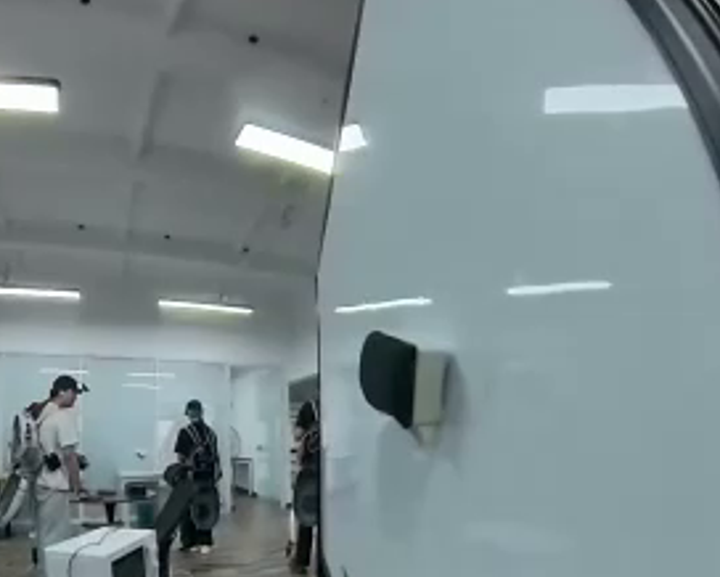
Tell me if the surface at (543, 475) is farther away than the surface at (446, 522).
no
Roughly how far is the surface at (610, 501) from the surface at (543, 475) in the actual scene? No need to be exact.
39 mm
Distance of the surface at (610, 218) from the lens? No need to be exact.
132 mm
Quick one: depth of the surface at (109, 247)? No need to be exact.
4784 mm
